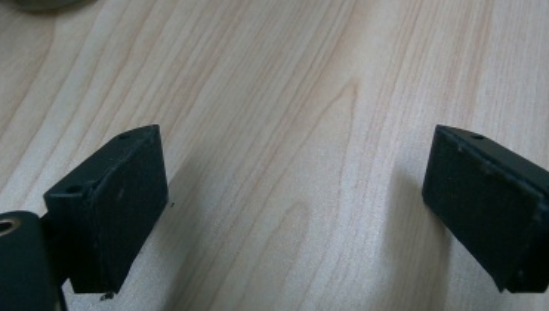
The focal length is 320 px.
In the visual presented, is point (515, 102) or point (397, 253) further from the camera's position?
point (515, 102)

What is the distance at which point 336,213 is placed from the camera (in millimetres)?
98

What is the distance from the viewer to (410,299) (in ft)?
0.29

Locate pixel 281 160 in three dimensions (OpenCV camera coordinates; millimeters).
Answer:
(2, 2, 105)

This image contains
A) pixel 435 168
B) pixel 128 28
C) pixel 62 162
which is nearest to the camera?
pixel 435 168

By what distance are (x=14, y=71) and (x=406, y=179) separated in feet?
0.47

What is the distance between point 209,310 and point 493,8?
6.14 inches

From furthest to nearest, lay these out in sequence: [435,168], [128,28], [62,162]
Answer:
1. [128,28]
2. [62,162]
3. [435,168]

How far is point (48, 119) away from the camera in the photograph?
0.360 ft

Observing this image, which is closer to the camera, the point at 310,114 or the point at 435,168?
the point at 435,168

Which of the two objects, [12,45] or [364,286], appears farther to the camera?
[12,45]

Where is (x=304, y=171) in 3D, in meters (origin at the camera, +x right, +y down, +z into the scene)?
(0.009, 0.005, 0.104)

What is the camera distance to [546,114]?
0.370 ft

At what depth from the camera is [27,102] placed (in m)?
0.11

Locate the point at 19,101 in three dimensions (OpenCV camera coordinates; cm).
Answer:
(-9.1, -1.9, 11.2)

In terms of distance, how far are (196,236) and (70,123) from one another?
0.197 feet

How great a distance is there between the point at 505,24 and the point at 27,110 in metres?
0.18

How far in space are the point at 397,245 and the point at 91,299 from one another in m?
0.09

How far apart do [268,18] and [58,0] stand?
8.6 cm

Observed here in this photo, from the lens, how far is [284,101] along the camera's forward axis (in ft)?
0.37

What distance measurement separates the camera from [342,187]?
0.334 ft

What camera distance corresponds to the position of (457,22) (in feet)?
0.42

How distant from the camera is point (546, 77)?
119 millimetres
